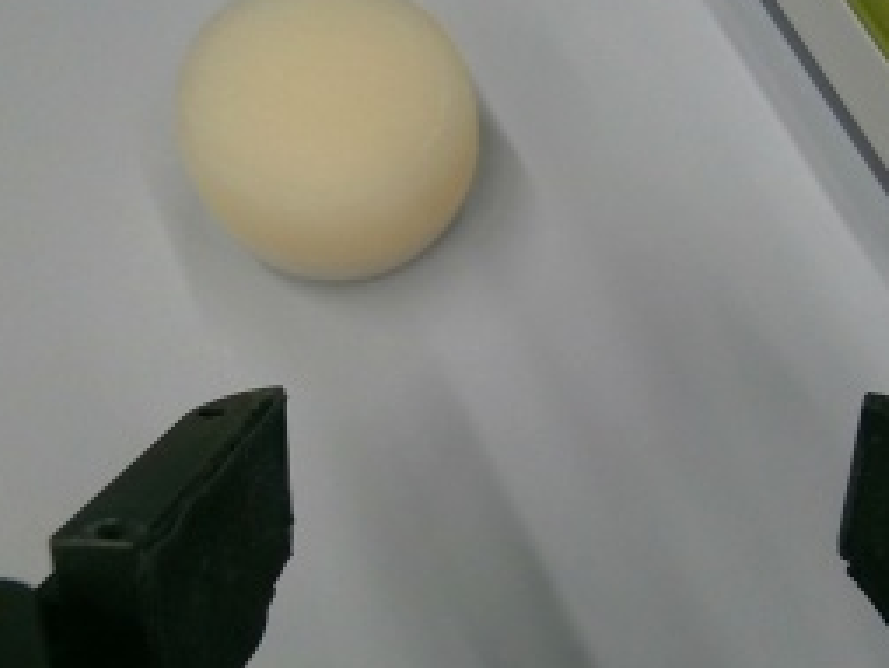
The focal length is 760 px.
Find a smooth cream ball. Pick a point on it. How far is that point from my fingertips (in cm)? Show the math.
Where the fingertips would meet: pixel (552, 418), depth: about 11.2 cm
Smooth cream ball: pixel (327, 85), depth: about 15.7 cm
Forward = object depth - fingertip depth = 15.7 - 11.2 = 4.5 cm
Right of the fingertips: about -4.3 cm
Down from the fingertips: about -6.6 cm
Distance = sqrt(forward^2 + right^2 + down^2) = sqrt(4.5^2 + (-4.3)^2 + (-6.6)^2) = 9.1 cm
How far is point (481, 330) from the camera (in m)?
0.183
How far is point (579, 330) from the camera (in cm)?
18.4
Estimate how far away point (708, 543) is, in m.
0.171
